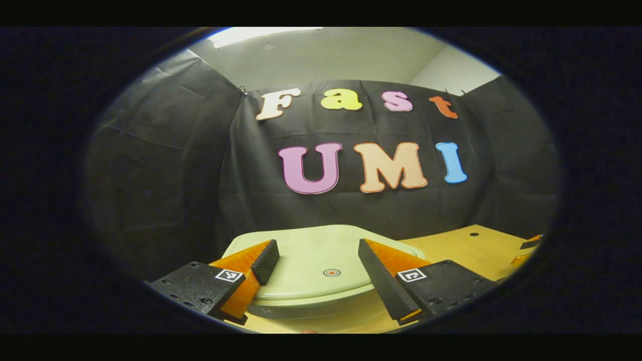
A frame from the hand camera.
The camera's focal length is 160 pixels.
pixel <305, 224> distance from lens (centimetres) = 77.3
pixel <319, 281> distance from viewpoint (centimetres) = 10.9
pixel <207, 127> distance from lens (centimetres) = 67.3
